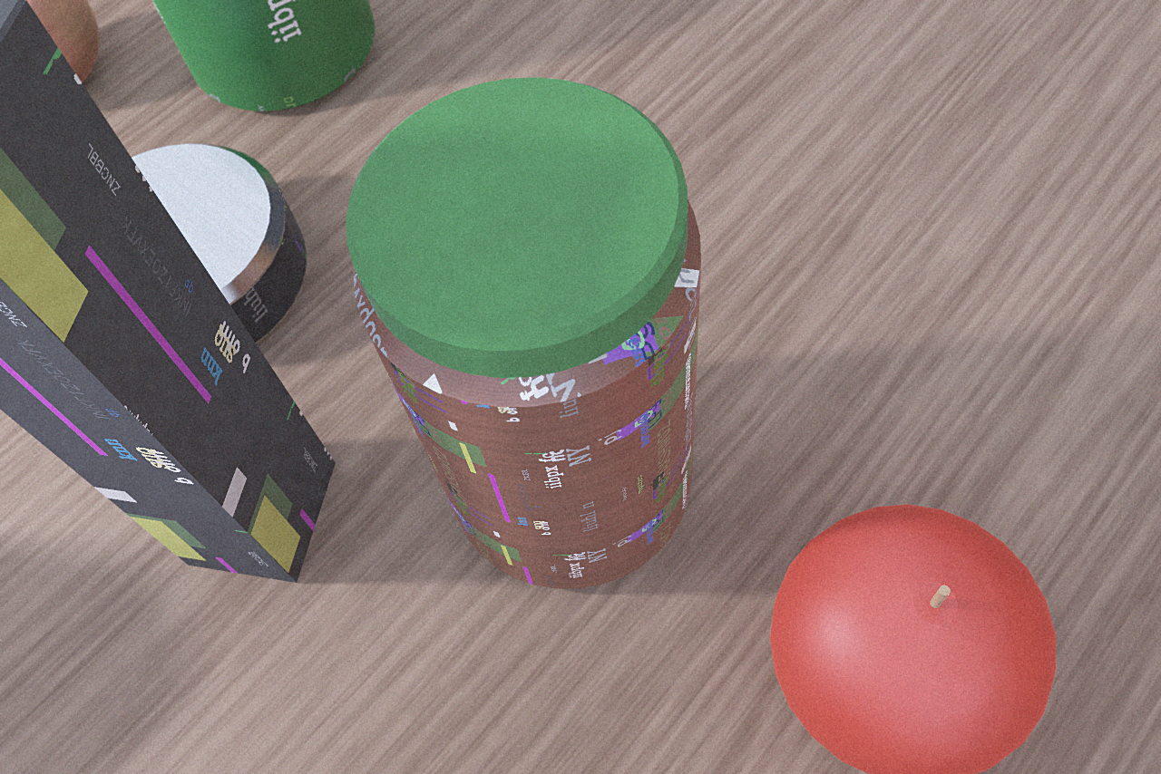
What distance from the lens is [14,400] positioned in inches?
9.64

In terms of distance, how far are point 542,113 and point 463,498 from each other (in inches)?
4.25

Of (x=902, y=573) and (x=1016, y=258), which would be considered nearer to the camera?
(x=902, y=573)

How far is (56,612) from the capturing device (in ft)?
1.137

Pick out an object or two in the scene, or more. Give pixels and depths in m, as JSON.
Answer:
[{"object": "jar", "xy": [538, 319], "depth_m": 0.210}]

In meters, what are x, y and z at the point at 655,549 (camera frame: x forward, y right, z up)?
(0.330, 0.024, -0.051)

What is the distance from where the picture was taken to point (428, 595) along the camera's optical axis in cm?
34.0

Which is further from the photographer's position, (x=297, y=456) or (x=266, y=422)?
(x=297, y=456)

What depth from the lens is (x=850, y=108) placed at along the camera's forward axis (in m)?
0.426

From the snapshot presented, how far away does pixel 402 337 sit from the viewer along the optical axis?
22.2cm

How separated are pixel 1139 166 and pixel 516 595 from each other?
286mm

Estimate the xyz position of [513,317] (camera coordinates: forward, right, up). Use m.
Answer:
(0.211, -0.013, 0.014)

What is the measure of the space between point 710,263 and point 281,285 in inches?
6.23

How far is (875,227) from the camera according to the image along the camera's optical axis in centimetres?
39.6

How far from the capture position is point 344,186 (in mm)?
426

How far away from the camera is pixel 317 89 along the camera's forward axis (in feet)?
1.439

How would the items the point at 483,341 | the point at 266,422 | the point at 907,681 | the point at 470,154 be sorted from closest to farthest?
the point at 483,341
the point at 470,154
the point at 907,681
the point at 266,422

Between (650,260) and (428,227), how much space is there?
0.158 ft
